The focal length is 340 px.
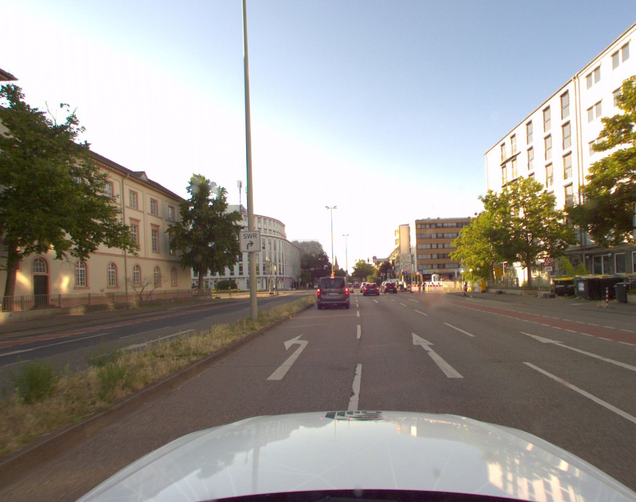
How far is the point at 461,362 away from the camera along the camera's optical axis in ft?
19.9

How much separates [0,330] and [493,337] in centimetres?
2078

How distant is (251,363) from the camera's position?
6.82m

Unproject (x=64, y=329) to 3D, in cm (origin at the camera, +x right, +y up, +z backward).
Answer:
(-1176, -369, -1709)

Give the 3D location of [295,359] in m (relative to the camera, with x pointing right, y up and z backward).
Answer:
(-0.42, -2.22, -6.99)

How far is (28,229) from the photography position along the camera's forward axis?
18376mm

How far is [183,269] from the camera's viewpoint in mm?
41869

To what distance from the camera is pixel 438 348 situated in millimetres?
7474

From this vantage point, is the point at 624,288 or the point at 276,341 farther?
the point at 624,288

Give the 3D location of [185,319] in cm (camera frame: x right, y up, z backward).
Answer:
(-666, -352, -1811)

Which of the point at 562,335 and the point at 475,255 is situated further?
the point at 475,255

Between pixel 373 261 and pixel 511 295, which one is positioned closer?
pixel 511 295

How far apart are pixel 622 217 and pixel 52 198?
27740mm

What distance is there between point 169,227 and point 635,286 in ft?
135

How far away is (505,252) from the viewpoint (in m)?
27.9

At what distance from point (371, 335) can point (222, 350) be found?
4350 mm

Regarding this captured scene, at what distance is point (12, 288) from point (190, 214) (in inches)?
842

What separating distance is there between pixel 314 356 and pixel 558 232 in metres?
26.1

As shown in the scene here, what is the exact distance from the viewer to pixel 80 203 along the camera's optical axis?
61.6 feet

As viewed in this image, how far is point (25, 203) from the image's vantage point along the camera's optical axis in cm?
1893

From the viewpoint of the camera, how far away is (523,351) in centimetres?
676

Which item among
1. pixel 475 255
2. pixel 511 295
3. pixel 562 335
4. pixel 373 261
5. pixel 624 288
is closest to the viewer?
pixel 562 335

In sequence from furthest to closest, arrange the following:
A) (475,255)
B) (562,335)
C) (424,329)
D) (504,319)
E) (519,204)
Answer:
(475,255) > (519,204) > (504,319) > (424,329) > (562,335)
